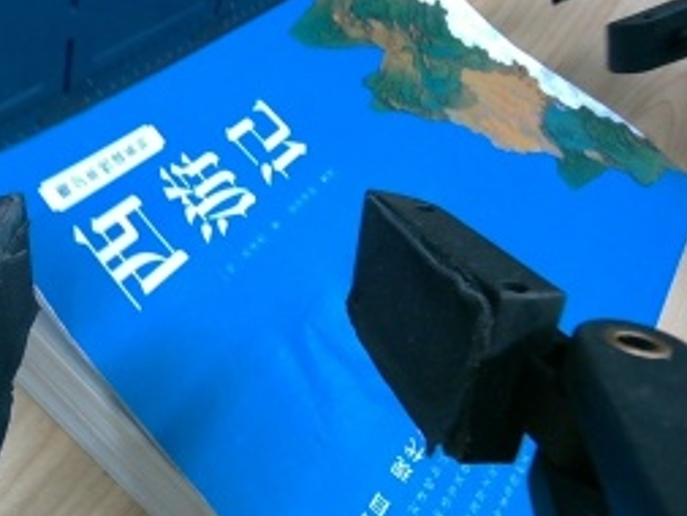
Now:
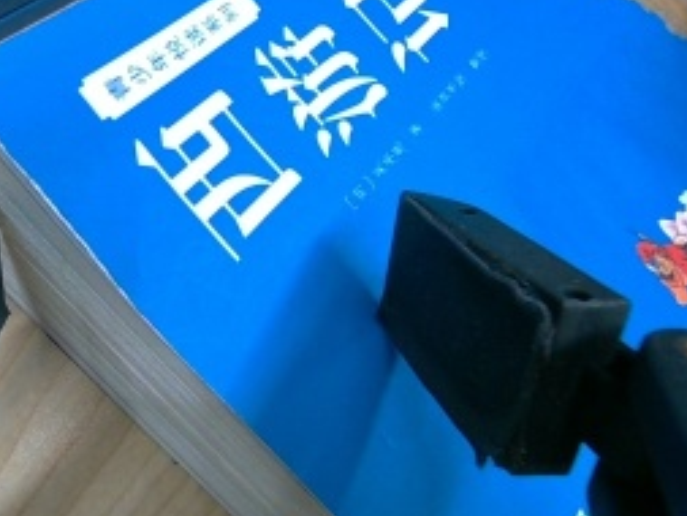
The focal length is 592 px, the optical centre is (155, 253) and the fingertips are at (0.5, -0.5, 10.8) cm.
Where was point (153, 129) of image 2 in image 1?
[86, 219]
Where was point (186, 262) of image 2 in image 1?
[105, 309]
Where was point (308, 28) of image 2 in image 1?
[199, 154]
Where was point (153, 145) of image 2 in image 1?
[86, 230]
